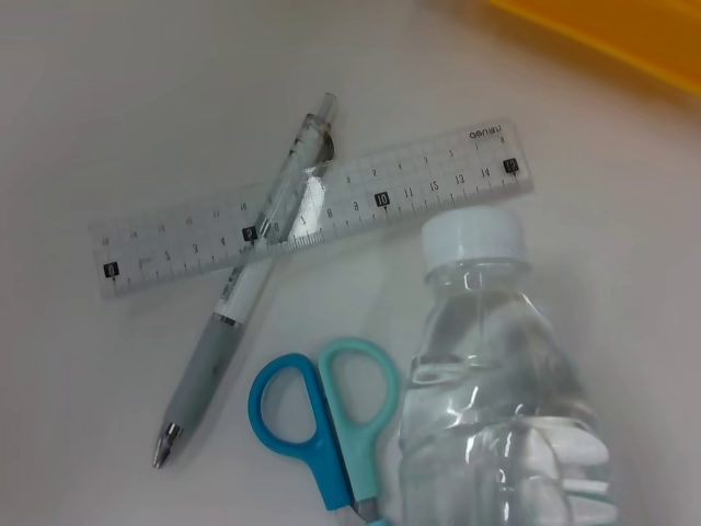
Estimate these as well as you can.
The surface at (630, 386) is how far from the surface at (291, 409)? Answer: 4.6 in
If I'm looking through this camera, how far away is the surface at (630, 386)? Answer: 8.9 in
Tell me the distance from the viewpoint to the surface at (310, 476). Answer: 9.1 in
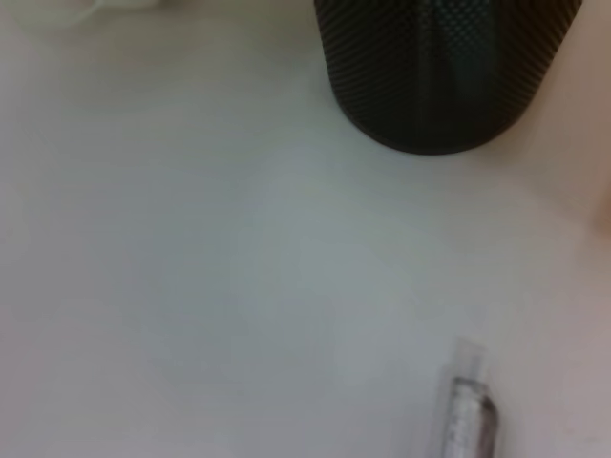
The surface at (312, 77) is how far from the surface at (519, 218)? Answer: 3.7 in
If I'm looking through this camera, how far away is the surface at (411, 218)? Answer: 8.2 in
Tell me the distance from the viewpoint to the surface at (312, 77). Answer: 8.9 in
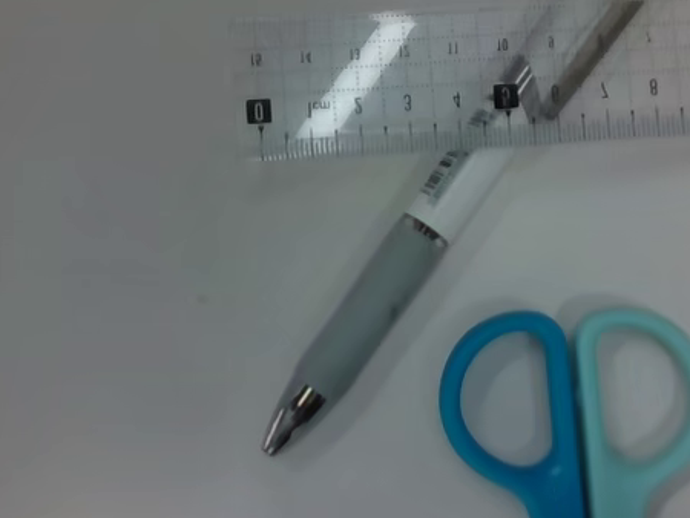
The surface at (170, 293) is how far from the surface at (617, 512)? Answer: 4.0 in
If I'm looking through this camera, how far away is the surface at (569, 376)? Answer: 7.4 in
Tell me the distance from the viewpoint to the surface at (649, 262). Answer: 7.6 in
